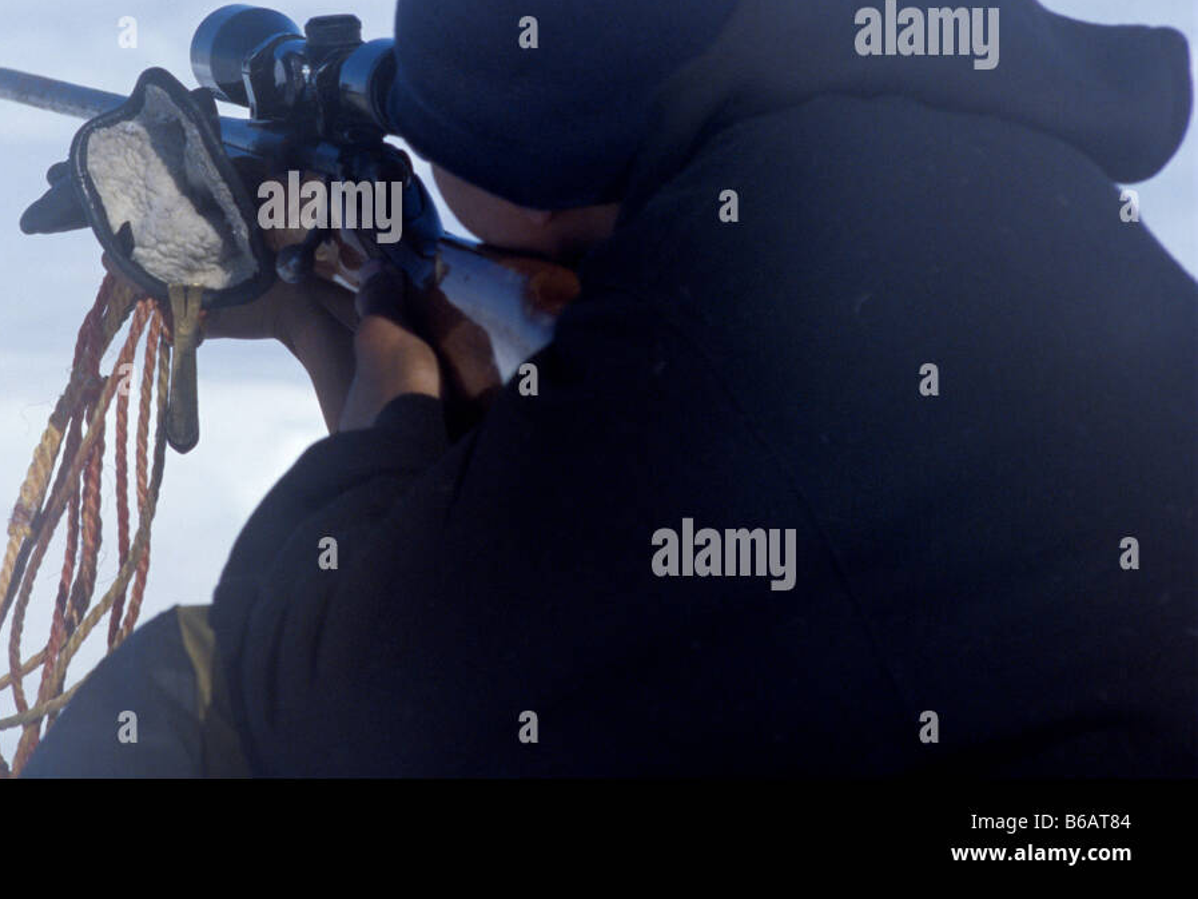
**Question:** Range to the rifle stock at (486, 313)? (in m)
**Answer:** 1.346 meters

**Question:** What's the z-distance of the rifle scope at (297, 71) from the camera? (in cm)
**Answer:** 158.0 centimeters

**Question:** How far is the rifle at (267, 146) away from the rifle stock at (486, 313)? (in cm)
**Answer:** 28.2 centimeters

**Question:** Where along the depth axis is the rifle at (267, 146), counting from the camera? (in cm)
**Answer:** 157.0 centimeters

